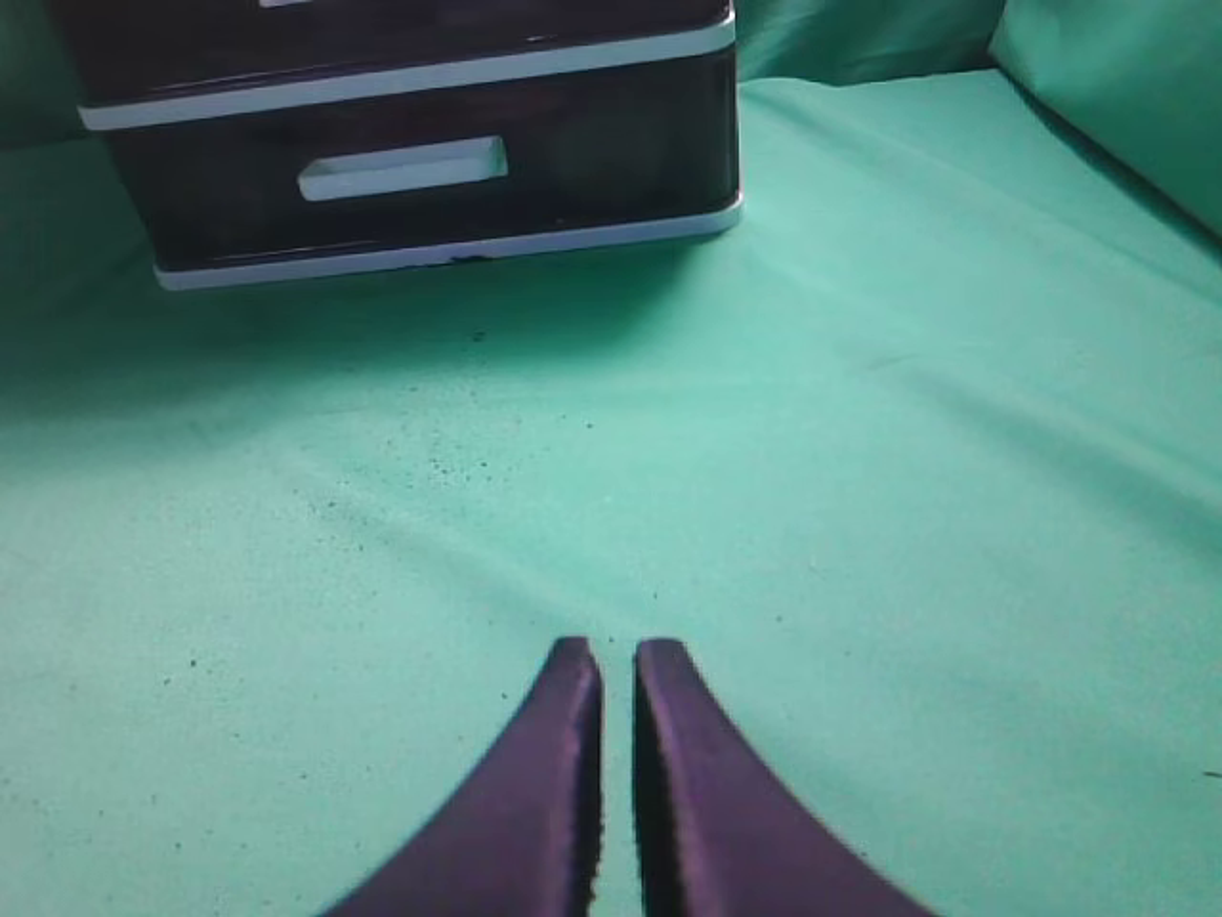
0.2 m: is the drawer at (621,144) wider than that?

No

